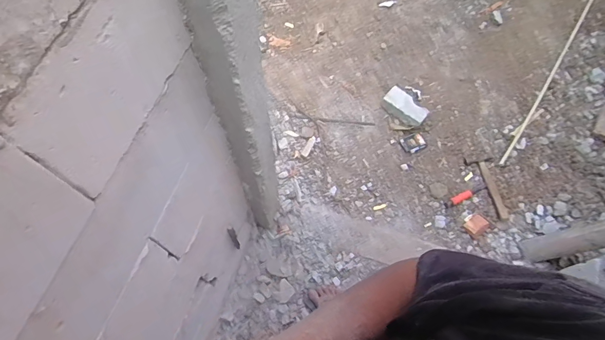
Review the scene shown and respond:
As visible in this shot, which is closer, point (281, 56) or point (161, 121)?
point (161, 121)

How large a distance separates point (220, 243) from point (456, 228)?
88.5 centimetres

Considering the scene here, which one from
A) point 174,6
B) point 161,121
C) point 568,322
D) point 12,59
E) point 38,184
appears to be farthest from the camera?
point 161,121

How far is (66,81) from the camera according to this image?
1.377ft

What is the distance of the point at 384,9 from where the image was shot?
1920 millimetres

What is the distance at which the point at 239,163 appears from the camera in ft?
3.404

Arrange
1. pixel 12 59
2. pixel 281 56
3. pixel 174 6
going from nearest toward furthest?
pixel 12 59 → pixel 174 6 → pixel 281 56

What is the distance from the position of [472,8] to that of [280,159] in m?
1.264

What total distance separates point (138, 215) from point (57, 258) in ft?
0.587

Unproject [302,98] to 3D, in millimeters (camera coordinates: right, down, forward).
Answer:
(1, -314, 1758)

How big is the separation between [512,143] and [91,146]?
5.206 ft

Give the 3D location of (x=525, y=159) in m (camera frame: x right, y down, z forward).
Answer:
(0.878, -0.039, 1.581)

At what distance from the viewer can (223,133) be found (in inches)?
34.44

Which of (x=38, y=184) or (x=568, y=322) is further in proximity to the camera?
(x=38, y=184)

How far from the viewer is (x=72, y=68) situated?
1.379 ft

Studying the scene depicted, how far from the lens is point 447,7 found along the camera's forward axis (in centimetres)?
188.8

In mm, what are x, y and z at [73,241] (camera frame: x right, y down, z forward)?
(-290, 91, 508)

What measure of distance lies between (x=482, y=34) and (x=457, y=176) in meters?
0.797

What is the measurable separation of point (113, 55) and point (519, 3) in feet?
6.856

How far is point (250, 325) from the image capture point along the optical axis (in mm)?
1354

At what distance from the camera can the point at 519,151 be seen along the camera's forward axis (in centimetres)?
160.8

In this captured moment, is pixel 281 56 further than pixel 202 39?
Yes

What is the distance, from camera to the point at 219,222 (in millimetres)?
1073
